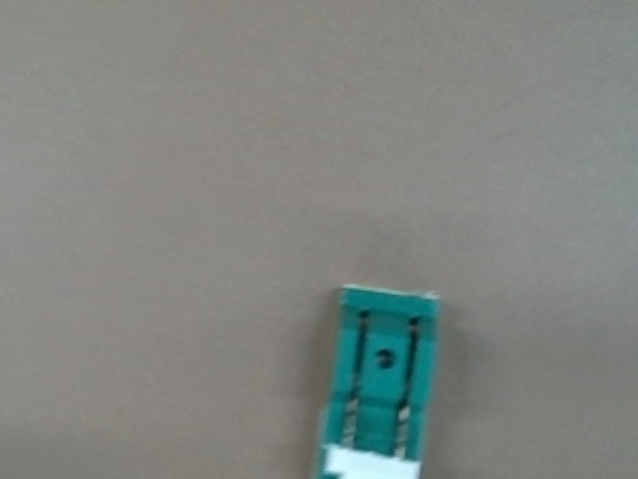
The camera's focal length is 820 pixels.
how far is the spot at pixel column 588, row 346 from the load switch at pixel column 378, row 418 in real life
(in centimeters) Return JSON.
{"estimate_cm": 11.4}
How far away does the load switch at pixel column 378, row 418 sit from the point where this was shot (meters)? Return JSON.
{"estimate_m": 0.361}
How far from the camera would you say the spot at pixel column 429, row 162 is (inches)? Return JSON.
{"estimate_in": 16.2}
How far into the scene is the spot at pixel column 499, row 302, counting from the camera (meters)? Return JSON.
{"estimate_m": 0.407}
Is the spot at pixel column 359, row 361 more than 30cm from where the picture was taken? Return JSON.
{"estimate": true}
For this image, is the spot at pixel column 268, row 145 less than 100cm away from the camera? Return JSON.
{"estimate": true}
